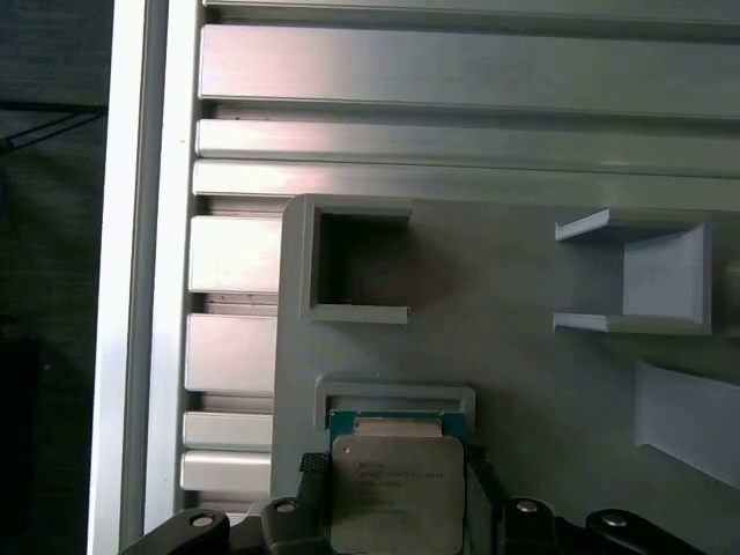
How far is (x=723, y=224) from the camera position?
181 mm

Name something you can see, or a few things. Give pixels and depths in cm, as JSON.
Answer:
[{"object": "cpu", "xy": [396, 491], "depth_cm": 14.2}]

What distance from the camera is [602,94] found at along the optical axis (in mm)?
188

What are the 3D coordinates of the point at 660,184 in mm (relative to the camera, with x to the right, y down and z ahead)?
(121, -40, 187)

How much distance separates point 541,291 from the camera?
179 millimetres

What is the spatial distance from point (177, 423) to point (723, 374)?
0.218 m

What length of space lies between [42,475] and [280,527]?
3.998ft

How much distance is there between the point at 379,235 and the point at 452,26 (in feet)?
0.310

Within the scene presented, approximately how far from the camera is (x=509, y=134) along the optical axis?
188mm

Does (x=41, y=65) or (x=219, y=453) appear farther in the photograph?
(x=41, y=65)

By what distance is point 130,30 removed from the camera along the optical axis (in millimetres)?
188

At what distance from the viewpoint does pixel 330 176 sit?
0.614ft

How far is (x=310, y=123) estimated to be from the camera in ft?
0.620

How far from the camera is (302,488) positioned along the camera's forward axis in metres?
0.125

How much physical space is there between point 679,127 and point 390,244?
0.430ft

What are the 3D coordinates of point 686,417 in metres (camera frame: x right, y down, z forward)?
(0.108, 0.046, 0.154)

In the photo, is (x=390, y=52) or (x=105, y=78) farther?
(x=105, y=78)

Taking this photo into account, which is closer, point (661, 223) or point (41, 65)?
point (661, 223)
